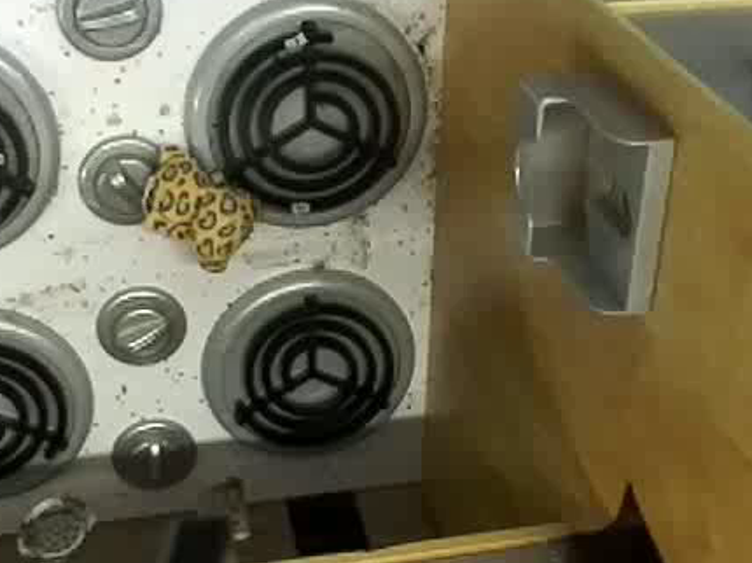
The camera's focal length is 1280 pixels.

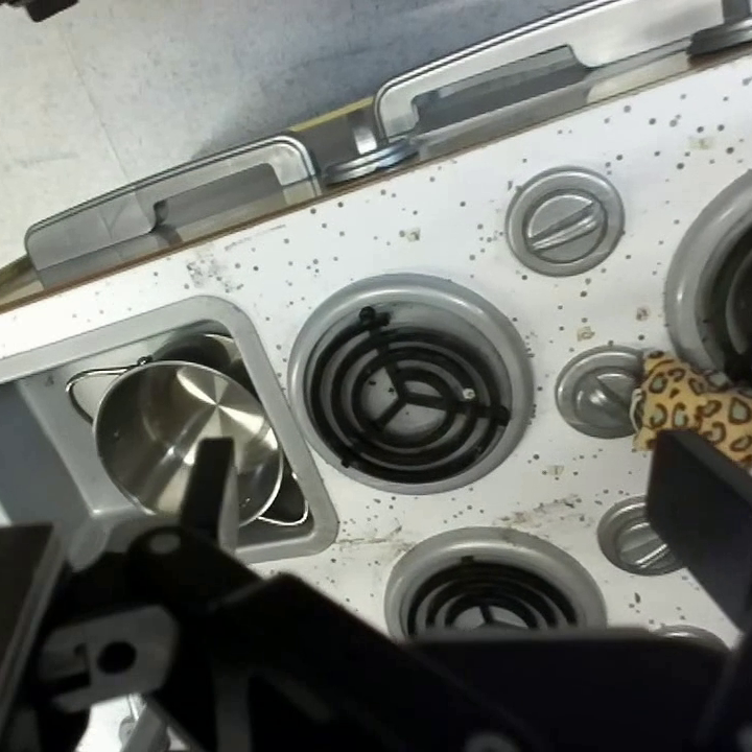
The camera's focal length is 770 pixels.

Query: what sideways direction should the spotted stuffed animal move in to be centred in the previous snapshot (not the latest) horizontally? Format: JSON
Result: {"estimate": "right"}
